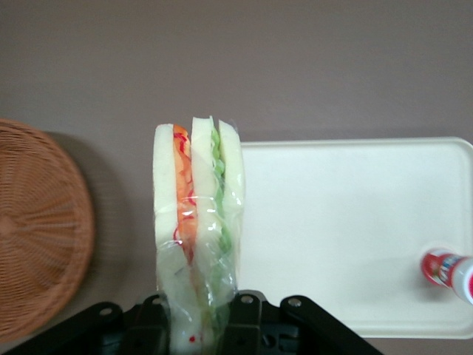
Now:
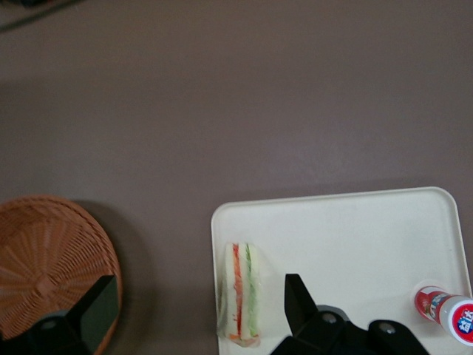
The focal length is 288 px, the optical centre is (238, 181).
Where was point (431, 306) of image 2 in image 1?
[443, 269]
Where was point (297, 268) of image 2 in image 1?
[293, 222]
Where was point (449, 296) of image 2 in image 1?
[466, 258]
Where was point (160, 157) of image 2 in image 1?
[143, 86]
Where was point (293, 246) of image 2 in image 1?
[291, 197]
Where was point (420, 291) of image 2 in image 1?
[429, 252]
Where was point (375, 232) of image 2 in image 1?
[386, 186]
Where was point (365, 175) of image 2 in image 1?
[380, 121]
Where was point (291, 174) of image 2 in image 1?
[295, 115]
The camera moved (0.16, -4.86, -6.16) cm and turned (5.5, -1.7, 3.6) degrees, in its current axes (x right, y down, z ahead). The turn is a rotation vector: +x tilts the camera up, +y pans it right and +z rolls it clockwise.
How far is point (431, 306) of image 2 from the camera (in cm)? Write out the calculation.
Same point in image 1: (443, 269)
Lens distortion: small
With the camera's turn undone = (443, 269) rotated by (-5.5, 1.7, -3.6) degrees = (470, 288)
Shift in x = 470 - 431 = 39 px
Pixels from centre = 470 - 238 = 232 px
Depth = (focal length * move right - pixels from centre * move ahead) / shift = (288 * 0.16 - 232 * (-6.16)) / 39 = (46.08 - (-1429.12)) / 39 = 1475.2 / 39 = 37.8 cm
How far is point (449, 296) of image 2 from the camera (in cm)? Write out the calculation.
Same point in image 1: (466, 258)
Lens distortion: small
With the camera's turn undone = (466, 258) rotated by (-5.5, 1.7, -3.6) degrees = (493, 275)
Shift in x = 493 - 449 = 44 px
Pixels from centre = 493 - 238 = 255 px
Depth = (focal length * move right - pixels from centre * move ahead) / shift = (288 * 0.16 - 255 * (-6.16)) / 44 = (46.08 - (-1570.8)) / 44 = 1616.88 / 44 = 36.7 cm
